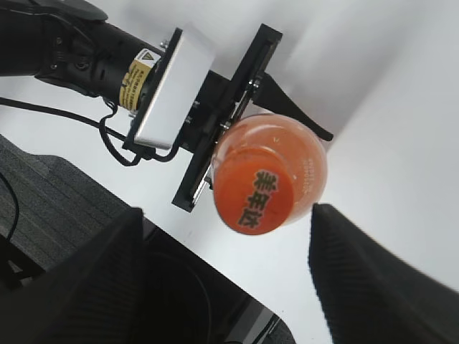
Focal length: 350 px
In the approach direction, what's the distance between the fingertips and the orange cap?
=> 11 mm
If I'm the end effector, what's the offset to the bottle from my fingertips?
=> right by 16 mm; up by 20 mm; forward by 15 mm
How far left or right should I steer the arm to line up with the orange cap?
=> right by 9 mm
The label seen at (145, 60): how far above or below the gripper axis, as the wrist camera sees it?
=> up by 31 mm
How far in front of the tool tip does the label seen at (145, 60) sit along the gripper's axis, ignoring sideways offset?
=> 173 mm
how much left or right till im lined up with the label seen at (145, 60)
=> left by 58 mm
